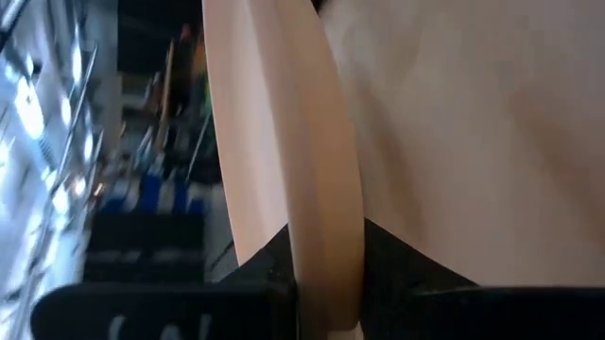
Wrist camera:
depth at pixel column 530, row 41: 23 centimetres
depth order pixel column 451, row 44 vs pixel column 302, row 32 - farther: pixel column 451, row 44
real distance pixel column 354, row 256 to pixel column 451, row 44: 29 centimetres
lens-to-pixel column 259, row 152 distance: 20 centimetres
